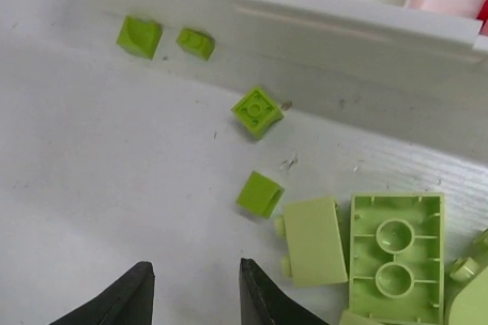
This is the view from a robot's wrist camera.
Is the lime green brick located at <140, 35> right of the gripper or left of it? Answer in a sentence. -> From the hand's current position, the lime green brick located at <140, 35> is to the left.
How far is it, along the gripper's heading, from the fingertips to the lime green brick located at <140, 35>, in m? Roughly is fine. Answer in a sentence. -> The approach-axis offset between the TCP and the lime green brick located at <140, 35> is 0.13 m.
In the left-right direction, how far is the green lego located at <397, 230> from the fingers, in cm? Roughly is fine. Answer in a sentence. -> The lateral offset of the green lego located at <397, 230> from the gripper fingertips is 7 cm to the right.
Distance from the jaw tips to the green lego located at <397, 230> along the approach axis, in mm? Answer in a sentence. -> Measured along the approach axis, the fingertips are short of the green lego located at <397, 230> by 13 mm.
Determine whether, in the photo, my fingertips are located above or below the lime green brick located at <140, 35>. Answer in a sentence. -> The fingertips appear below the lime green brick located at <140, 35> in the photo.
